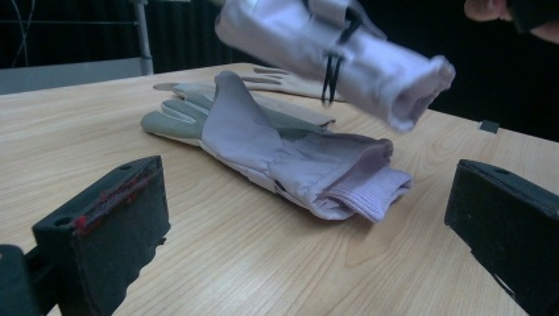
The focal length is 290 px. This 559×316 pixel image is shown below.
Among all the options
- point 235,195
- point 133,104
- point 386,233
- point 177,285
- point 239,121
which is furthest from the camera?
point 133,104

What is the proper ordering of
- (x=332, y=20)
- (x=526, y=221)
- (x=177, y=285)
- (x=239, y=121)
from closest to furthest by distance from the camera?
(x=526, y=221)
(x=177, y=285)
(x=332, y=20)
(x=239, y=121)

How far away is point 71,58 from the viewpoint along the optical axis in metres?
1.33

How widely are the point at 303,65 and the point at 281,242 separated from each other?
0.372 feet

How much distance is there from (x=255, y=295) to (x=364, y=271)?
0.06 meters

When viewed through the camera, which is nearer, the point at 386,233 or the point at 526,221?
the point at 526,221

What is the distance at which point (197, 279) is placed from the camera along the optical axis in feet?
0.50

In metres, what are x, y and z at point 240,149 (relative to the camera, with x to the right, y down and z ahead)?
(-0.033, -0.007, 0.242)

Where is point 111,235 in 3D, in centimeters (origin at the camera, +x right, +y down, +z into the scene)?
(-3.7, 1.7, 6.3)

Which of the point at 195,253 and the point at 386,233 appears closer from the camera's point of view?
the point at 195,253

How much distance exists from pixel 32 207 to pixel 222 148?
0.448ft

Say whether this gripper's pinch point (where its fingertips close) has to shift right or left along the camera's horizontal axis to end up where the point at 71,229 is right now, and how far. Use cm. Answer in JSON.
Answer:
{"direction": "left", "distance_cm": 4.8}

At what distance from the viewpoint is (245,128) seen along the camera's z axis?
0.840ft

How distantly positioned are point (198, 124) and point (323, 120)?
15.9cm

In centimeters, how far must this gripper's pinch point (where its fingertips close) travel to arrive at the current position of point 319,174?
8.7

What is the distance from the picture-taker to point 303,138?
249mm

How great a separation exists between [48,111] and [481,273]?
449 mm

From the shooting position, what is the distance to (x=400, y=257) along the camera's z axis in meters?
0.18

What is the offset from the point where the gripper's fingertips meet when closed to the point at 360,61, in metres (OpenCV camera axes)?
(0.037, -0.064, 0.051)

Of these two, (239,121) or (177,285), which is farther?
(239,121)

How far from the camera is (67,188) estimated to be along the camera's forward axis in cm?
21.2

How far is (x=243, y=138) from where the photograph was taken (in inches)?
9.86

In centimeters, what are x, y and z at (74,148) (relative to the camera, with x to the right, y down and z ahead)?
(-19.2, -1.0, 26.6)

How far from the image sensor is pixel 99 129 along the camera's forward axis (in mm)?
304

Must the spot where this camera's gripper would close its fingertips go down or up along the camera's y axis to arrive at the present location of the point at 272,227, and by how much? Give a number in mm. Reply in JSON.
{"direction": "down", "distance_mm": 39}

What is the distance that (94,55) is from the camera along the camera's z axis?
1392 mm
